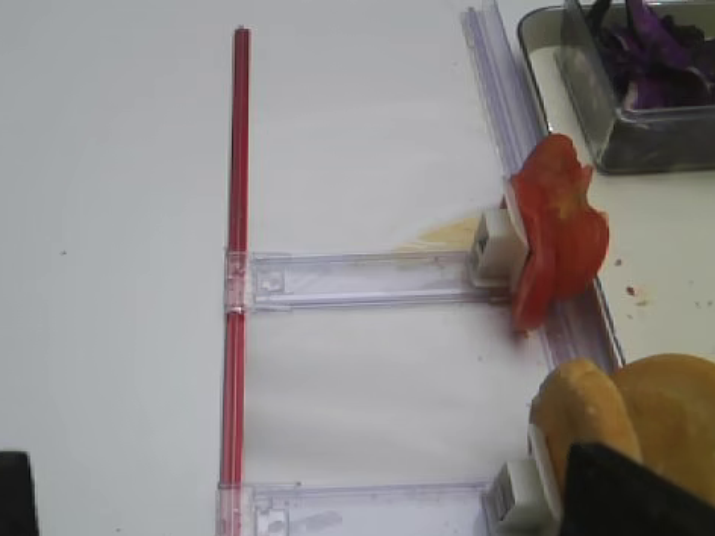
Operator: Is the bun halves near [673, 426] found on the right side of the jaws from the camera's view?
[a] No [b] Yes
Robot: [b]
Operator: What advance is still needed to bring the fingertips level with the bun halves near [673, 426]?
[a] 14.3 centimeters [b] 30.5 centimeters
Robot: [a]
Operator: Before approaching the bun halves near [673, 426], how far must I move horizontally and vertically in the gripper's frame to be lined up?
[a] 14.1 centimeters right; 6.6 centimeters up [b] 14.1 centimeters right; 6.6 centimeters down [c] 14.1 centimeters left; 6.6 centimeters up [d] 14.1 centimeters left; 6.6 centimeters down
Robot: [b]
